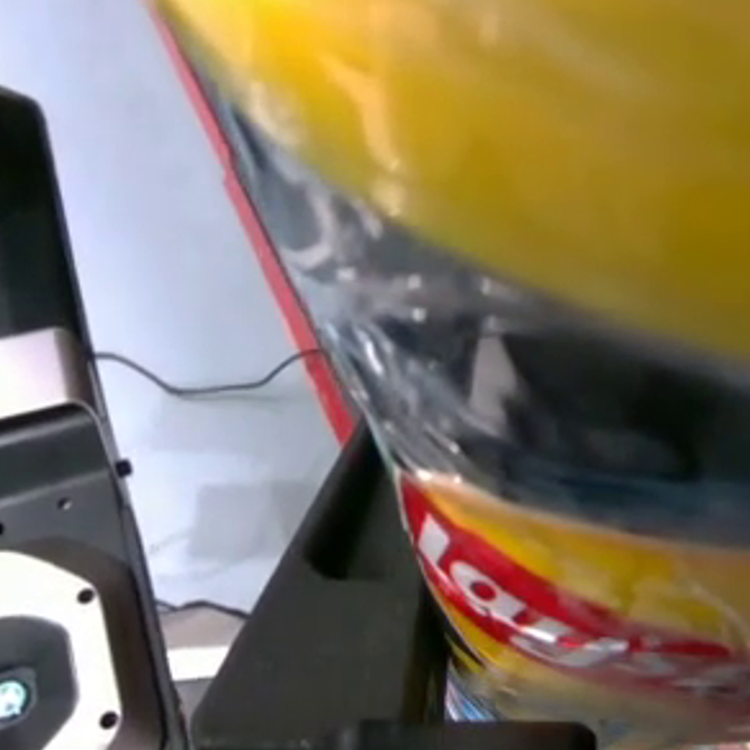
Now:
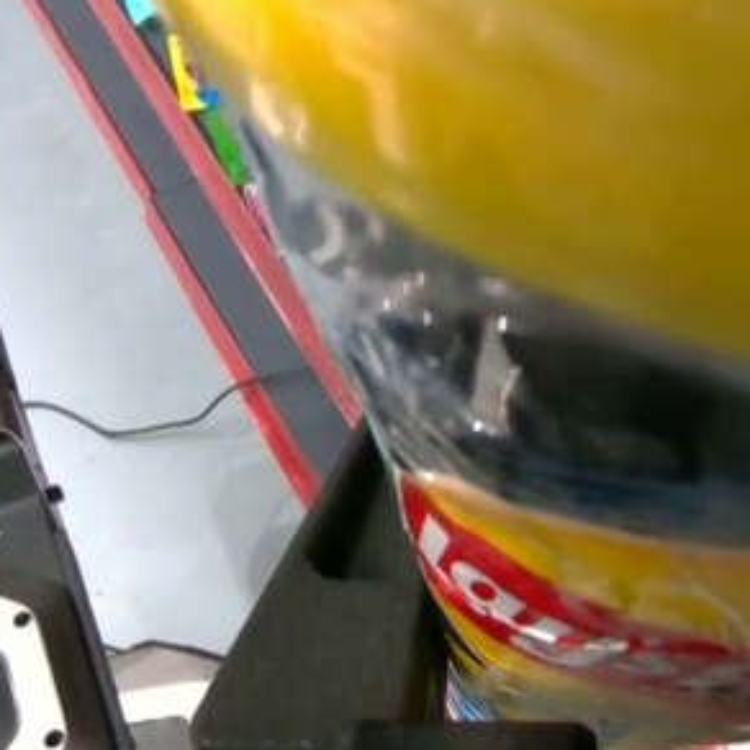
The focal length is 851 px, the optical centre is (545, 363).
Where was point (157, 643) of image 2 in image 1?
[207, 604]
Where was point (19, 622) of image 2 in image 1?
[82, 599]
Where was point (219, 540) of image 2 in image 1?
[274, 506]
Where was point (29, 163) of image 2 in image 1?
[119, 118]
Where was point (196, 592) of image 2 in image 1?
[247, 555]
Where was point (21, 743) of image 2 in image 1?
[78, 721]
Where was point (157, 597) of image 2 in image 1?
[210, 557]
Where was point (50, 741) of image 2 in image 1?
[105, 722]
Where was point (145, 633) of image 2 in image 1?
[196, 592]
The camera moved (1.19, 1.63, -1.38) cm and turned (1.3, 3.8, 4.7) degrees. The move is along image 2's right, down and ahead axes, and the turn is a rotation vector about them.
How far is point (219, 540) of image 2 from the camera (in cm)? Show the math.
In image 1: (274, 506)
Lens distortion: small
With the camera's turn undone = (274, 506) rotated by (-1.3, -3.8, -4.7) degrees = (223, 554)
Disparity in y = 554 - 540 = 14 px
Pixels from centre = 554 - 363 = 191 px
Depth = (focal length · move down - pixels from centre · move ahead) / disparity = (851 · 1.63 - 191 · (-1.38)) / 14 = (1387.13 - (-263.58)) / 14 = 1650.71 / 14 = 117.9 cm
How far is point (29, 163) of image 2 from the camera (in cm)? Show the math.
In image 1: (119, 118)
Lens distortion: small
With the camera's turn undone = (119, 118) rotated by (-1.3, -3.8, -4.7) degrees = (30, 169)
Disparity in y = 169 - 163 = 6 px, too small to triangulate
Depth by eye ≈ 151.5 cm
